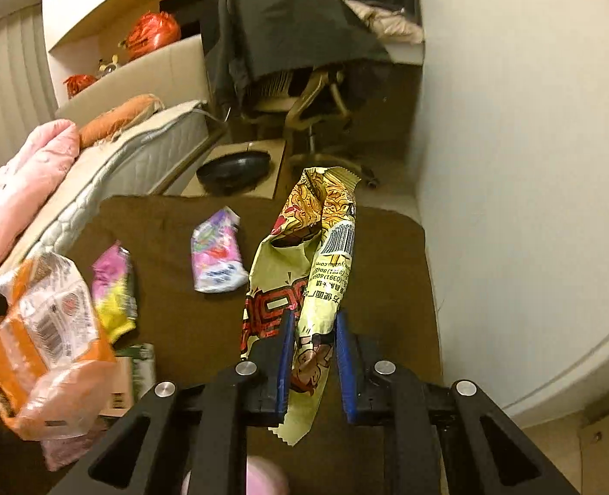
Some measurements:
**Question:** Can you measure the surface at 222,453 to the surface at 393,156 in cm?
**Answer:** 165.5 cm.

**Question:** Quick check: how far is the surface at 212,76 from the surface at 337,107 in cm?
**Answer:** 49.9 cm.

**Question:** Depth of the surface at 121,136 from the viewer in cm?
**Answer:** 83.6 cm.

